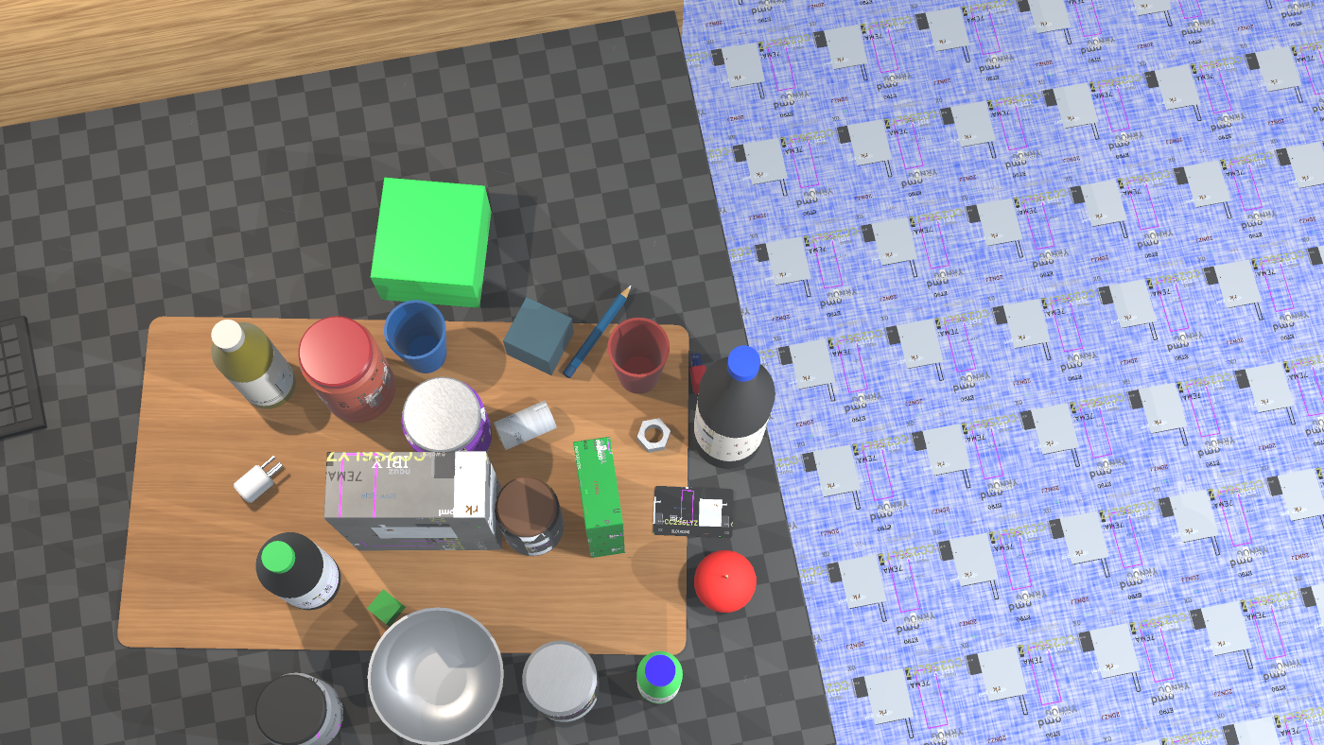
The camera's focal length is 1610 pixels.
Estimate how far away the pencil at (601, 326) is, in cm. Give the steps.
True span ~ 12.5 cm
Edges: (566, 375), (630, 286)
Apparent span = sqrt((630 - 566)**2 + (375 - 286)**2) = 110 px
Depth = focal length * true span / apparent span = 1610 * 12.5 / 110 = 183.0 cm
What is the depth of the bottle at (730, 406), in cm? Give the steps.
True span ~ 7.2 cm
Edges: (697, 399), (769, 414)
Apparent span = sqrt((769 - 697)**2 + (414 - 399)**2) = 74 px
Depth = focal length * true span / apparent span = 1610 * 7.2 / 74 = 156.6 cm
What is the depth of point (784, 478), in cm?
243.7
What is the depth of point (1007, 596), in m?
2.394
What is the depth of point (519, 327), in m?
1.738
